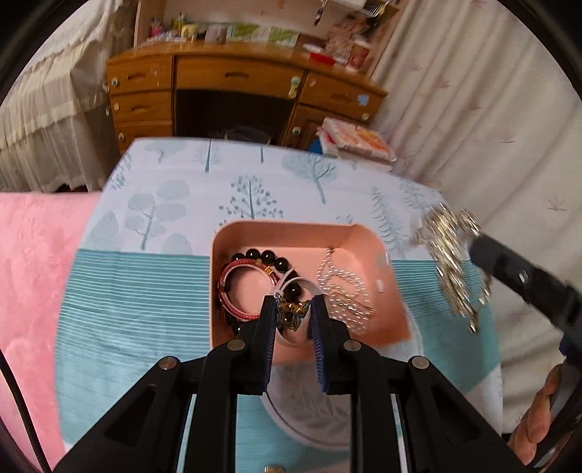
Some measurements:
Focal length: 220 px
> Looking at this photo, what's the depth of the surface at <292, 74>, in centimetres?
It's 64.7 cm away.
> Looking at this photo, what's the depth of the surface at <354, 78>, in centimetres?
It's 67.5 cm away.
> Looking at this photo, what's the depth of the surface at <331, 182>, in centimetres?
It's 33.9 cm away.
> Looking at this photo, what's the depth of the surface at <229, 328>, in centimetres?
It's 18.1 cm away.
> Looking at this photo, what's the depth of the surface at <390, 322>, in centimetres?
It's 20.5 cm away.
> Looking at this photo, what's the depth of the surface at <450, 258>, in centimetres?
It's 12.0 cm away.
